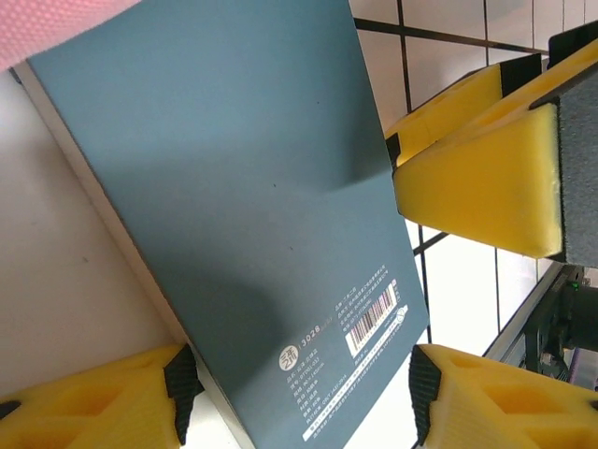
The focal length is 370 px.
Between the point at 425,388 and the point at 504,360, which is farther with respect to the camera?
the point at 504,360

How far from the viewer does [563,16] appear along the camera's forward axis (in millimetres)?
348

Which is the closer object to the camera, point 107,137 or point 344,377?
point 107,137

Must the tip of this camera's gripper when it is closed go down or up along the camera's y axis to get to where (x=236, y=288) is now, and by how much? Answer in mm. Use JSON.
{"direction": "up", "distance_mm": 19}

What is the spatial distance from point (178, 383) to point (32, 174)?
5.3 centimetres

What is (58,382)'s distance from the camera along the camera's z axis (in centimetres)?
7.2

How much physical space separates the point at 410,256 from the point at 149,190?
0.350ft

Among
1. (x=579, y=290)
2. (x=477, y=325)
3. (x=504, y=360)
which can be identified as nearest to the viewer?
(x=477, y=325)

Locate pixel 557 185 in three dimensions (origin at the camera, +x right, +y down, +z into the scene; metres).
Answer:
(0.055, -0.009, 0.077)

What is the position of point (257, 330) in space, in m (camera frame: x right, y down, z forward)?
(-0.011, 0.027, 0.098)

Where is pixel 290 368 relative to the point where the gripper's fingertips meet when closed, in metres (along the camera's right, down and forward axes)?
(-0.003, 0.006, 0.012)

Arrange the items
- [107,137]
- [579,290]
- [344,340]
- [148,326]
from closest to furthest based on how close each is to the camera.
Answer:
[107,137]
[148,326]
[344,340]
[579,290]

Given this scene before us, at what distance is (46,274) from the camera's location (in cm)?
7.5

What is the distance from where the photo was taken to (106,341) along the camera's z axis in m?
0.084

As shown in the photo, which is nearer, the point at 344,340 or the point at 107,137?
the point at 107,137

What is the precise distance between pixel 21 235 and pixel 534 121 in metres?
0.105

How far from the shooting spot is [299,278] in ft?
0.348

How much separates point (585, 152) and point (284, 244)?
71 mm

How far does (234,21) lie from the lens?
8.8 centimetres

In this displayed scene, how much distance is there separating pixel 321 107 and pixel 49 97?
0.229 feet

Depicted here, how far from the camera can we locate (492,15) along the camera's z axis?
0.754 ft

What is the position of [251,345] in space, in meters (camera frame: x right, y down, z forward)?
(-0.012, 0.031, 0.097)

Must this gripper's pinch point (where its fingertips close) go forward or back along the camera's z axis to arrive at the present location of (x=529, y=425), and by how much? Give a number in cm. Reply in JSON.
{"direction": "back", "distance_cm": 3.5}

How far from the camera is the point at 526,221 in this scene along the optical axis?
0.267ft

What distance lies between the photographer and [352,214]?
0.401ft

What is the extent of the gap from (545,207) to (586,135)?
0.016 m

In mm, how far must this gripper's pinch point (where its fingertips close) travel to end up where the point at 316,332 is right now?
19
